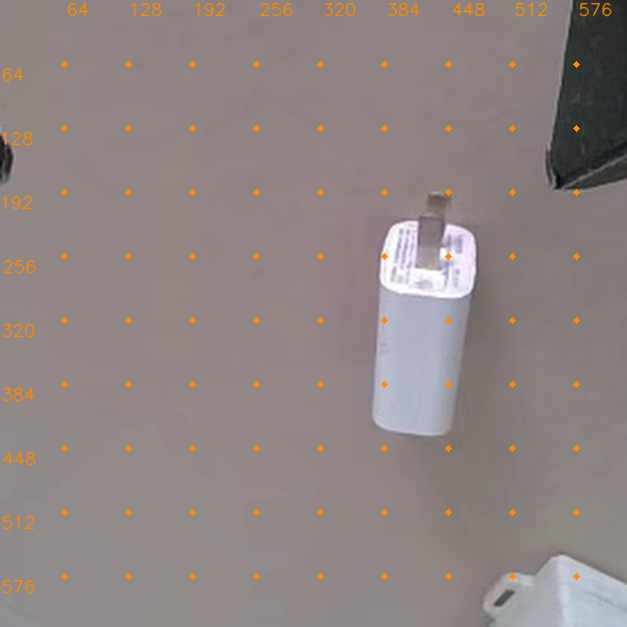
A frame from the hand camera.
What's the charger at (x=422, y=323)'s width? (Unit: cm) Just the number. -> 2.4
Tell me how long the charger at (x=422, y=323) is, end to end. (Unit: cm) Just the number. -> 7.0
